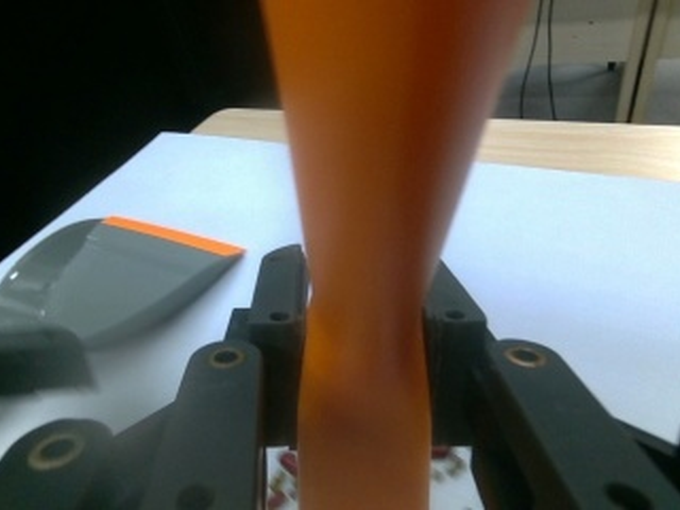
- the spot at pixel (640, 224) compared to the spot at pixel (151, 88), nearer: The spot at pixel (640, 224)
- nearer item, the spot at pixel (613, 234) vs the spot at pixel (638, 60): The spot at pixel (613, 234)
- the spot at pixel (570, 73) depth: 163.3 centimetres
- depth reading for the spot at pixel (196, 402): 6.0 centimetres
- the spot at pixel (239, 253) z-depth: 34.9 centimetres
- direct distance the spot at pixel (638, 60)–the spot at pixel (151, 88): 121.5 centimetres
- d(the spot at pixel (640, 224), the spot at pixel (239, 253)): 26.6 centimetres
